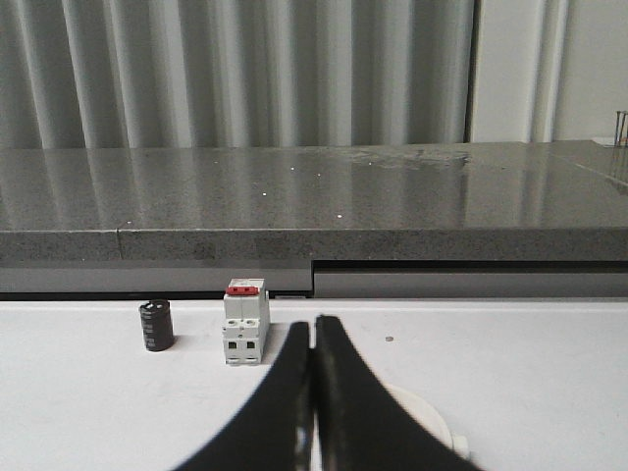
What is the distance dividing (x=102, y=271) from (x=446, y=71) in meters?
0.790

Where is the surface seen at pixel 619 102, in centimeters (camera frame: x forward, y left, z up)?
(107.7, -68.2, 26.9)

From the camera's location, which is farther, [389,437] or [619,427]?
[619,427]

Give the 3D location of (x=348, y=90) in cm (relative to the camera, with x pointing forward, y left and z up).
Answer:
(101.9, -8.0, 28.0)

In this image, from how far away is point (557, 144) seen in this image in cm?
106.0

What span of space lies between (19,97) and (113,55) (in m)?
0.259

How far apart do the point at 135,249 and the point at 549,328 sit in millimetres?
476

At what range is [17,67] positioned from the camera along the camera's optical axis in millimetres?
1088

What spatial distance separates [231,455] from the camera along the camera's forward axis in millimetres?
64

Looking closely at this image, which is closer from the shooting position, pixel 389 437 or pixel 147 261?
pixel 389 437

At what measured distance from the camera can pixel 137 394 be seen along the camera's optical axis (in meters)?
0.439

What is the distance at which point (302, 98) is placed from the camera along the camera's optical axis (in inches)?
41.18

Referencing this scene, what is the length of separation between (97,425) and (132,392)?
0.146 feet

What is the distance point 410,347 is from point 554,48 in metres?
0.823

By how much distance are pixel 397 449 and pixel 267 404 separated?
2.3 cm

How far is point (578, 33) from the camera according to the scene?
1.016 metres

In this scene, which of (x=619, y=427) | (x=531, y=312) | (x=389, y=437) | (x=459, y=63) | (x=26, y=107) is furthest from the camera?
(x=26, y=107)

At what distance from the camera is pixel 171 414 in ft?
1.356

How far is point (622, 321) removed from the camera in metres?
0.533

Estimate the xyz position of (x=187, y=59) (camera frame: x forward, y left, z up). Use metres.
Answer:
(1.026, 0.259, 0.347)

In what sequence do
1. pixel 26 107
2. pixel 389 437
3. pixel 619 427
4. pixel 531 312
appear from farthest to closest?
pixel 26 107, pixel 531 312, pixel 619 427, pixel 389 437

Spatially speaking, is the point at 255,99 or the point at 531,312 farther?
the point at 255,99

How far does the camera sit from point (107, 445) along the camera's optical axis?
1.248ft
